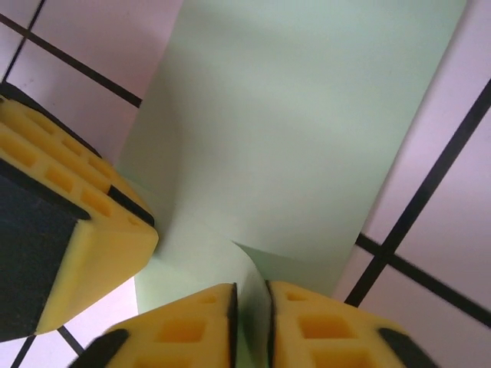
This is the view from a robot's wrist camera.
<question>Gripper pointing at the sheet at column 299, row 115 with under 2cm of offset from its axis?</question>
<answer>no</answer>
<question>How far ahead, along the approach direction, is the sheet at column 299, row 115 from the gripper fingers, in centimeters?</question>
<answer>3.5cm</answer>
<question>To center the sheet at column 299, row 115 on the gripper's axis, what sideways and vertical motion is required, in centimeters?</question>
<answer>1.6cm to the right / 4.8cm up</answer>
